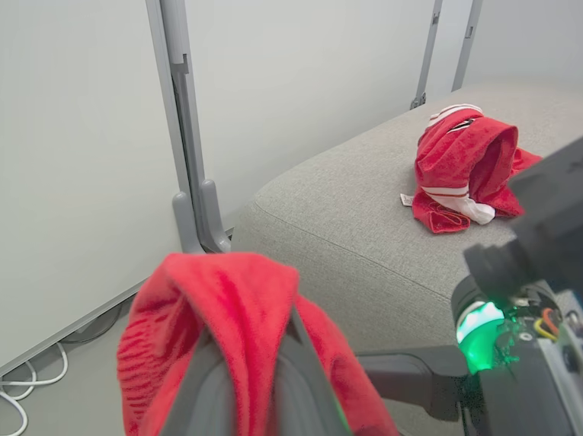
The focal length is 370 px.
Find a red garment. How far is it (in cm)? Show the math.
Pixel: (471, 157)
Opposite edges: (454, 230), (489, 118)
Size in the image = sqrt((489 - 454)**2 + (230 - 118)**2) = 117 px
Physical size ~ 12.6 cm
Distance = focal length * physical size / size in the image = 370 * 12.6 / 117 = 39.8 cm
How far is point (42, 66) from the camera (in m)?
0.528
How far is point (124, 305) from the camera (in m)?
0.877
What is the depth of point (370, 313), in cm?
44.6
